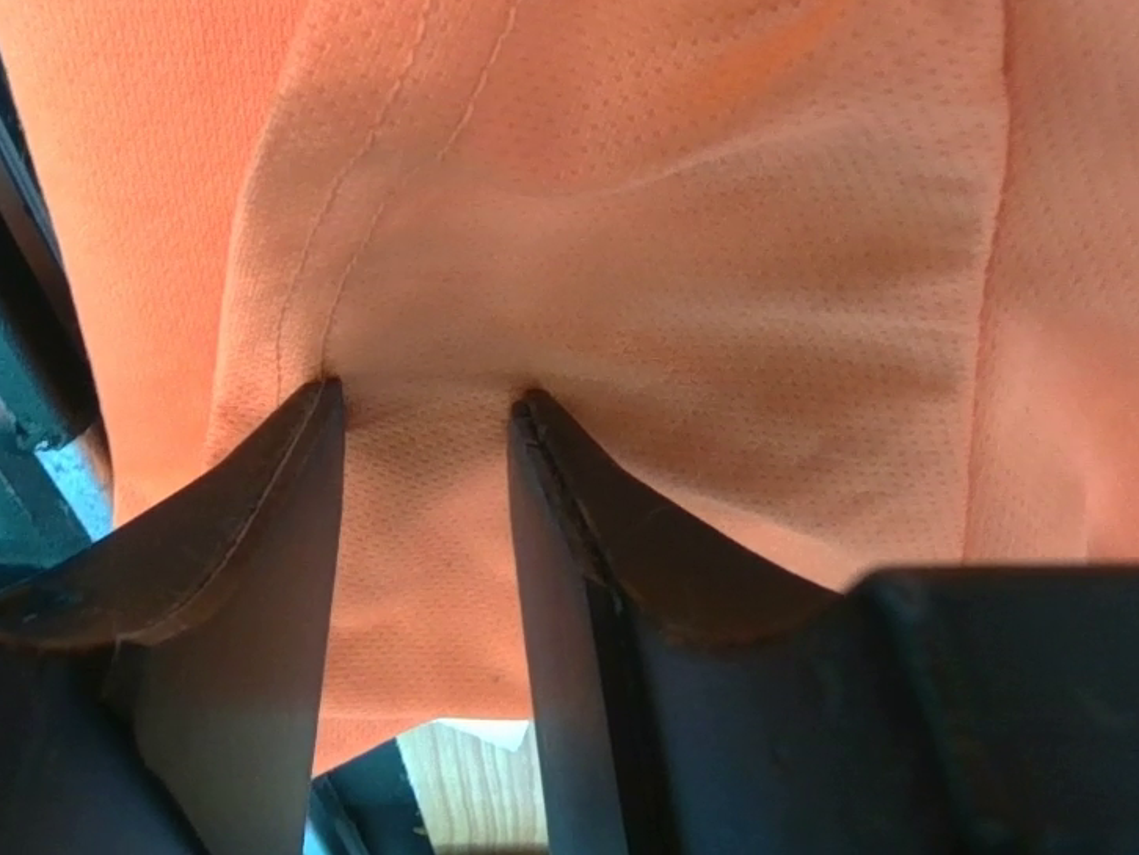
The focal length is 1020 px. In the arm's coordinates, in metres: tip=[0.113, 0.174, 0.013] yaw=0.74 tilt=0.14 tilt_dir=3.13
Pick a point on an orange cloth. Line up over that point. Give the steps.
Orange cloth: at (885, 154)
Spot straight below the gripper: (424, 406)
Gap right in the picture ~ 0.051 m
Gap up in the picture ~ 0.050 m
Picture right, in the arm's axes = (cos(yaw), sin(yaw)) = (cos(0.74), sin(0.74)) = (0.738, 0.674)
Picture up, in the arm's axes = (-sin(yaw), cos(yaw)) = (-0.674, 0.738)
Move = gap right * picture right + gap up * picture up = 0.051 * (0.738, 0.674) + 0.050 * (-0.674, 0.738) = (0.004, 0.071) m
Target = tip + move = (0.113, 0.174) + (0.004, 0.071) = (0.117, 0.245) m
Length of the move = sqrt(0.004**2 + 0.071**2) = 0.071 m
Lined up before the move (within 0.02 m)? 0.071 >= 0.02, so no
